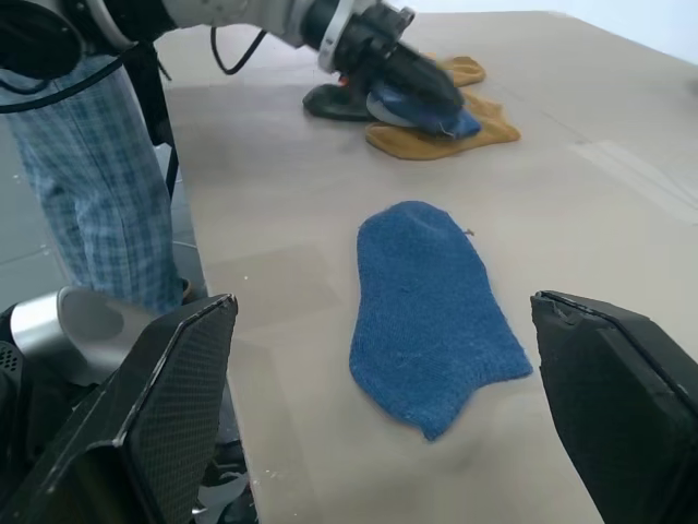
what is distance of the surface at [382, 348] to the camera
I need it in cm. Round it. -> 21cm
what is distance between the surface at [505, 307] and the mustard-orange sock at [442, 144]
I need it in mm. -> 183mm
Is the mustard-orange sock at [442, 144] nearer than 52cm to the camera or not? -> yes
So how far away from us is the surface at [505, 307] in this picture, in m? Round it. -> 0.24m
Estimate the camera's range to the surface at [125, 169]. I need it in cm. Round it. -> 74cm
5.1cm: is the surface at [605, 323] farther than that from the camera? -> yes
